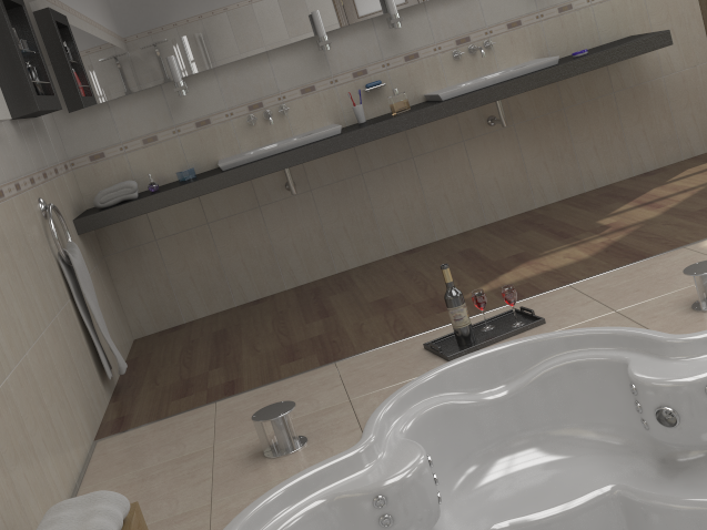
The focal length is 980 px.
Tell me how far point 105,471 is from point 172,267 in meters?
2.13

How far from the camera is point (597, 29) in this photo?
5.58 m

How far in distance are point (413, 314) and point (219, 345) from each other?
107 cm

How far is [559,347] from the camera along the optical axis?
342 cm

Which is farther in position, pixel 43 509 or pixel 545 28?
pixel 545 28

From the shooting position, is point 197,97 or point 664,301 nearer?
point 664,301

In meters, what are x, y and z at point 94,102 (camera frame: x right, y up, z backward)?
(-1.38, 0.87, -5.22)

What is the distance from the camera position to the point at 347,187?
18.2ft

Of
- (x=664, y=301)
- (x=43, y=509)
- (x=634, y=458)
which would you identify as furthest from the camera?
(x=664, y=301)

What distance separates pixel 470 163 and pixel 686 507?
3.00 m

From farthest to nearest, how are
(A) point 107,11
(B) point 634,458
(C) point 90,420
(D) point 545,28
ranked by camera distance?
(D) point 545,28
(A) point 107,11
(C) point 90,420
(B) point 634,458

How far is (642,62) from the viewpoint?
564 centimetres

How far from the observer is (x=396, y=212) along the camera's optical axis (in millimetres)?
5608

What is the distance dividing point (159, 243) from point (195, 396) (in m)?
1.60

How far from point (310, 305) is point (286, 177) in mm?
712

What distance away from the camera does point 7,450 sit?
2.86 meters

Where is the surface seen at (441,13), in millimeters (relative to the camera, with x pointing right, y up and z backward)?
(484, 1391, -5453)

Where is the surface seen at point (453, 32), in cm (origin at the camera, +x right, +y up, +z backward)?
(55, 129, -548)

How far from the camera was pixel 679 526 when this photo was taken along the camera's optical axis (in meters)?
2.95

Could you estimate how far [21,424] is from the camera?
10.1 feet

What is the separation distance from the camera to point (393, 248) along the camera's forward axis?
18.5 ft

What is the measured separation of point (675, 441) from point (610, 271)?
1148 millimetres

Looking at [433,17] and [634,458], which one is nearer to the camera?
[634,458]
